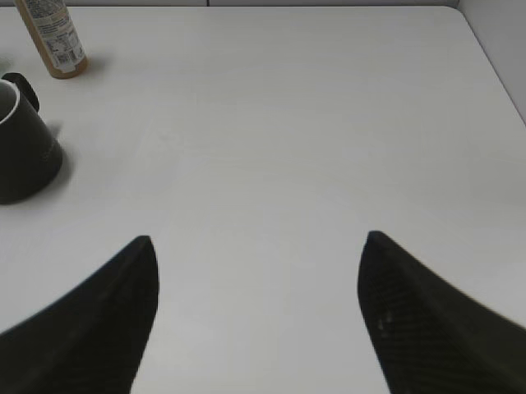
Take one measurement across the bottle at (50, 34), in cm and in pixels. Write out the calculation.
True span ≈ 5.0 cm
Edge pixels: (35, 43), (72, 24)
Span in the image = √((72 − 35)² + (43 − 24)²) = 42 px
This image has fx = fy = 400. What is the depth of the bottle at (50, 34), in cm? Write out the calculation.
Distance from the camera = focal length × true span ÷ span in the image = 400 × 5.0 ÷ 42 = 47.6 cm
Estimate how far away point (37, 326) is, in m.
0.074
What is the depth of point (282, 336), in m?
0.315
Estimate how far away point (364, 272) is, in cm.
11.5
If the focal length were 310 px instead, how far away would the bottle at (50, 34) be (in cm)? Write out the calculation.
Distance from the camera = focal length × true span ÷ span in the image = 310 × 5.0 ÷ 42 = 36.9 cm
